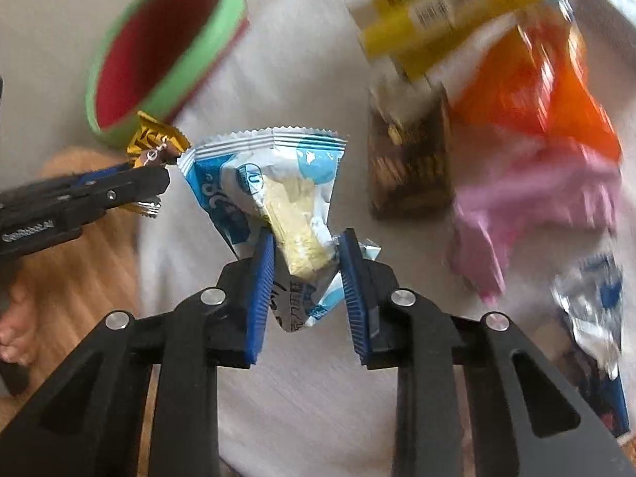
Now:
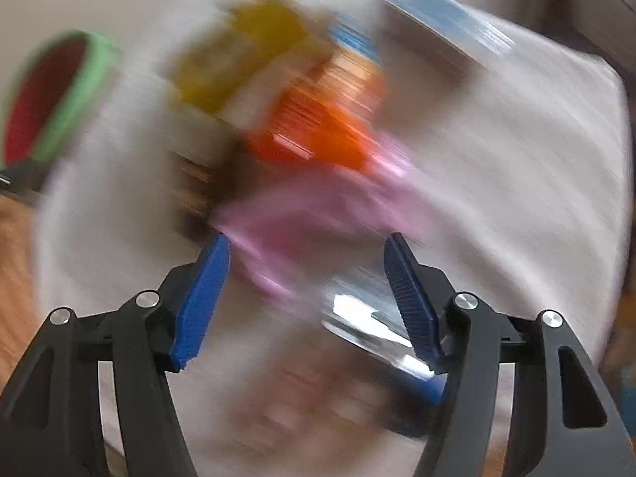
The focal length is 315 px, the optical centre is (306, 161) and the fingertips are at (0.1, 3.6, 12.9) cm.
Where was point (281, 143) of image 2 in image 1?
[516, 109]
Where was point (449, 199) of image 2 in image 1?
out of view
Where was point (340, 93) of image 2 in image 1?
[568, 59]
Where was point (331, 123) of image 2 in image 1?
[566, 91]
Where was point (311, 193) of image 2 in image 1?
[550, 170]
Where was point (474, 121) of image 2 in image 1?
out of view
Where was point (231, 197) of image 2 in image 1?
[440, 169]
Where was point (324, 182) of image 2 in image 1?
[563, 159]
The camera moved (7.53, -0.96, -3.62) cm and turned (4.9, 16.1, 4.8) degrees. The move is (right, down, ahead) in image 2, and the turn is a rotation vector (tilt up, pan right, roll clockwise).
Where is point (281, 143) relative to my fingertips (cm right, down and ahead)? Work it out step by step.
In image 1: (516, 109)
Lens distortion: too large to triangulate
Depth ≈ 18.1 cm
Right of the camera = (x − centre x) × depth / focal length = (281 − 306) × 18.1 / 315 = -1.4 cm
Down from the camera = (y − centre y) × depth / focal length = (143 − 161) × 18.1 / 315 = -1.0 cm
Offset = (right, down, depth) − fingertips = (-1.4, -1.0, 18.1) − (0.1, 3.6, 12.9) = (-1.5, -4.6, 5.2) cm
If I closed now, would that point be between the fingertips? no
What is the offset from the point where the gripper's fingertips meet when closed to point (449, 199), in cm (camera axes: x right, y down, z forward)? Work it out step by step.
In image 1: out of view, so can't triangulate
Depth ≈ 20.5 cm
Right of the camera ≈ 10.1 cm
Down from the camera ≈ 2.7 cm
Offset = (right, down, depth) − fingertips = (10.1, 2.7, 20.5) − (0.1, 3.6, 12.9) = (10.0, -0.9, 7.6) cm
If I closed now, would that point be between the fingertips? no
